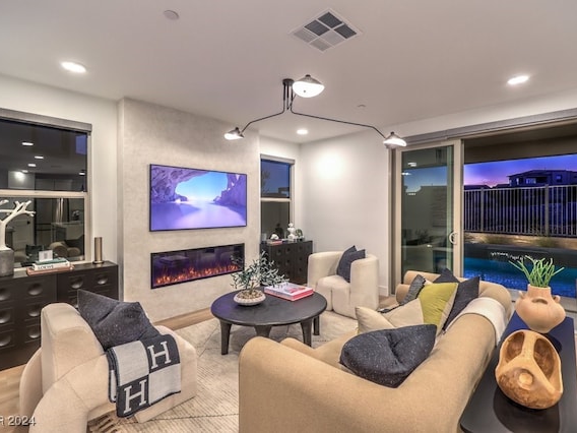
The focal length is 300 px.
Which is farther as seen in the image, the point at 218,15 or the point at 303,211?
the point at 303,211

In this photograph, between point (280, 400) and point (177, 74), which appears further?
point (177, 74)

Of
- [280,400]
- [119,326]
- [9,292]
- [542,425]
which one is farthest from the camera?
[9,292]

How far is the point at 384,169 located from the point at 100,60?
149 inches

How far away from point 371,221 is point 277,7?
357cm

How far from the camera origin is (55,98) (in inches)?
134

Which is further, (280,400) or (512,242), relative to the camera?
(512,242)

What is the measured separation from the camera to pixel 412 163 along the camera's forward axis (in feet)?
14.9

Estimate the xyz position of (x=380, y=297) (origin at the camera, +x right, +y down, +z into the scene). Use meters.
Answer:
(1.46, 1.27, 4.71)

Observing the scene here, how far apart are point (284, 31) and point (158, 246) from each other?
9.57 feet

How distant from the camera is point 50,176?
3434mm

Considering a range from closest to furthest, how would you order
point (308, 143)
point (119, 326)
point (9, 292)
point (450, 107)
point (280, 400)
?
point (280, 400) → point (119, 326) → point (9, 292) → point (450, 107) → point (308, 143)

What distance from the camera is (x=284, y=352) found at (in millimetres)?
1444

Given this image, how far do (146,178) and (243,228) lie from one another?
1.59m

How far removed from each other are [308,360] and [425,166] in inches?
152

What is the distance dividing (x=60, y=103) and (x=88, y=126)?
1.07ft

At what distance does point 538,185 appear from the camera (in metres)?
5.74

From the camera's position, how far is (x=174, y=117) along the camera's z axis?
4009 mm

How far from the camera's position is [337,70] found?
111 inches

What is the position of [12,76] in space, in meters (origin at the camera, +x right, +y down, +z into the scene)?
(-2.72, -1.38, 3.14)

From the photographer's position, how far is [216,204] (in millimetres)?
4494

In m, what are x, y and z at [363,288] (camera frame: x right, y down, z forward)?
(0.95, 0.91, 3.79)

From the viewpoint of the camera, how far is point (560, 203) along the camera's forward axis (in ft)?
18.2
